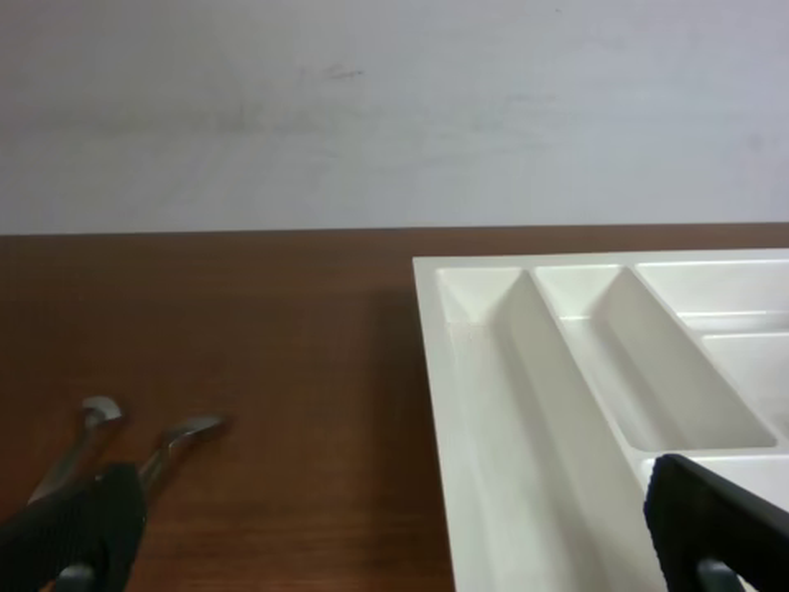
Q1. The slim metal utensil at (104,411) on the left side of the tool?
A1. Yes.

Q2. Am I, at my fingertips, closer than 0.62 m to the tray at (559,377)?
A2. Yes.

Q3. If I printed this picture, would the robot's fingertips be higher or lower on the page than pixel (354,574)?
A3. Higher.

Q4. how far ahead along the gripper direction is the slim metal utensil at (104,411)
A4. 211 mm.

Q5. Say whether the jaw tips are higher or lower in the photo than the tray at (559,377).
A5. Lower.

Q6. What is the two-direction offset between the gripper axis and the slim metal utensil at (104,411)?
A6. 195 mm to the left, 151 mm down.

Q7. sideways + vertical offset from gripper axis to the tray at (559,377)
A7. 103 mm to the right, 124 mm down.

